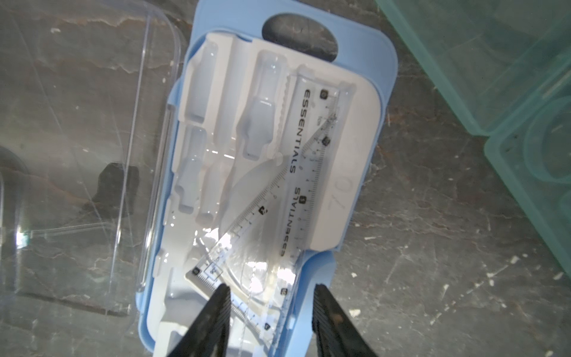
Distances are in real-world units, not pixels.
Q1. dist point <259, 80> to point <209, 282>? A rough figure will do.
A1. 107 mm

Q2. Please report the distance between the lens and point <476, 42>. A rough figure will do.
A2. 110 mm

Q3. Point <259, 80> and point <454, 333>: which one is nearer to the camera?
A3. Point <259, 80>

